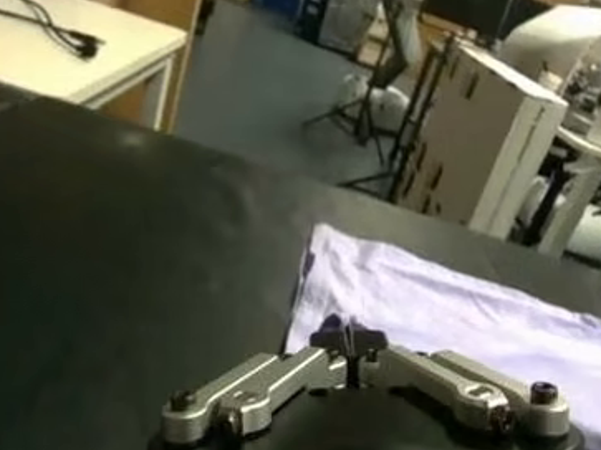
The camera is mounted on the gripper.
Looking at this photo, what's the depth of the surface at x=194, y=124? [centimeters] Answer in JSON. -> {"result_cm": 297.1}
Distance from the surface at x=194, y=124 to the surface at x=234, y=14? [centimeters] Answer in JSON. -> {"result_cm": 382.8}
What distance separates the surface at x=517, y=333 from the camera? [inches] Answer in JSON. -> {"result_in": 18.1}
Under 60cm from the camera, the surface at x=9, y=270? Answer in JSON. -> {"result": true}
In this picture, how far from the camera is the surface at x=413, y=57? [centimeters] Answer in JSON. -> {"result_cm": 370.8}
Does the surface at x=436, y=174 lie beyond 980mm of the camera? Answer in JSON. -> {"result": true}
